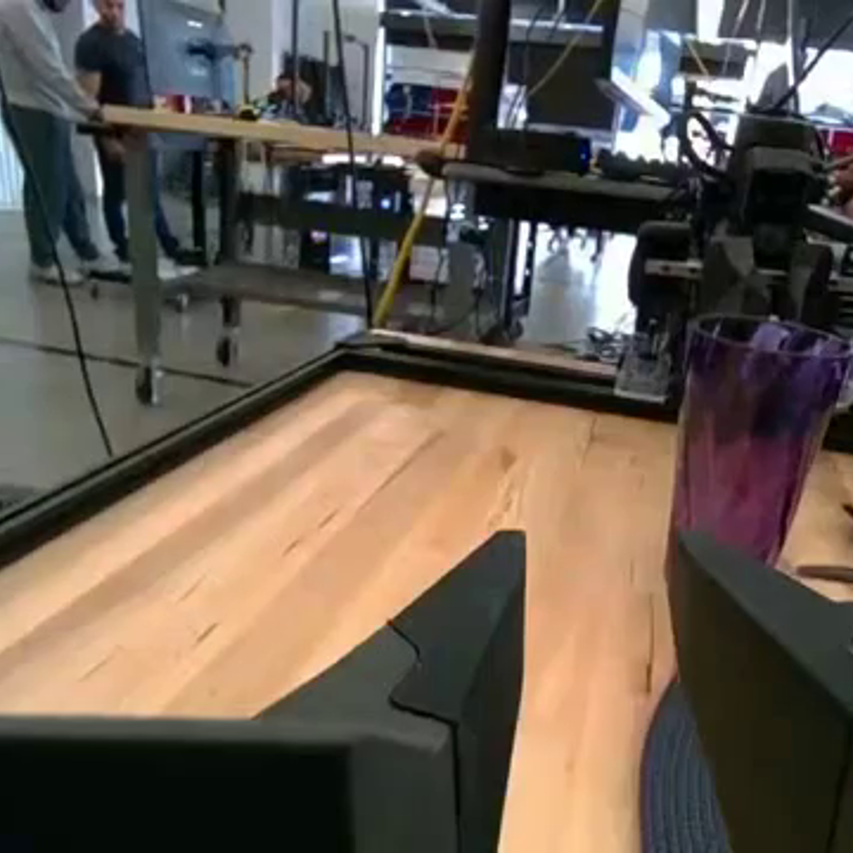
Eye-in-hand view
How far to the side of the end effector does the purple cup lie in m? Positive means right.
0.108
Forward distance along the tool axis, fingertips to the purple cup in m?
0.281
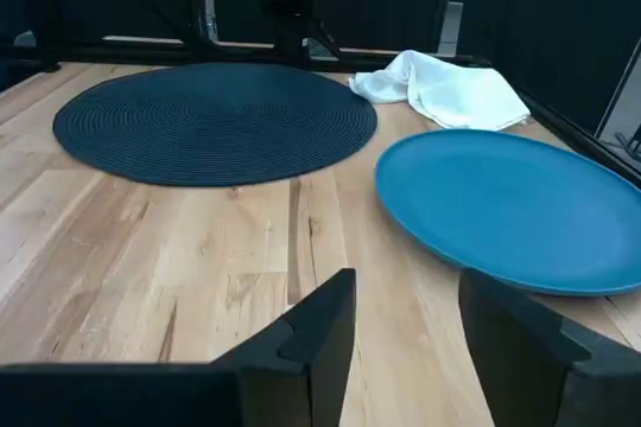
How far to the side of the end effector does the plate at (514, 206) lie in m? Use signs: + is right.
0.127
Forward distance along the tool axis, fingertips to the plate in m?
0.252
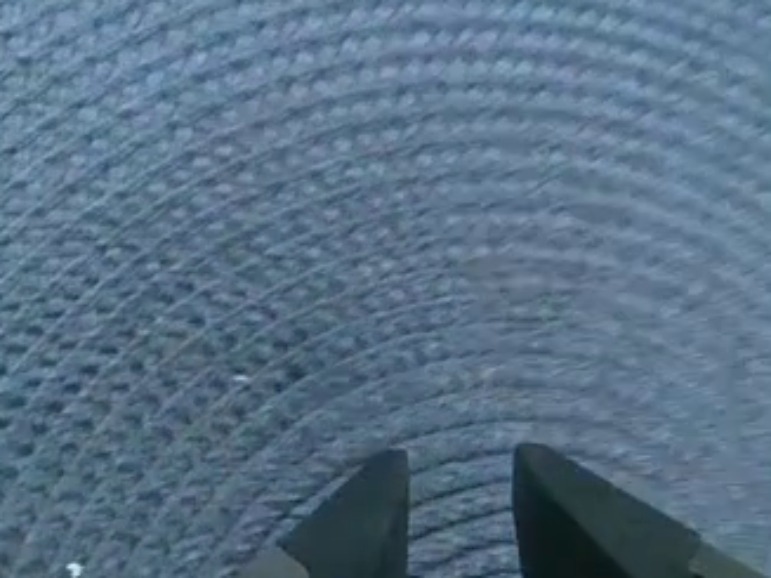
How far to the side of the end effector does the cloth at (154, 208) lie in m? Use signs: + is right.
-0.048
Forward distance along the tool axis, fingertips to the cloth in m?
0.025
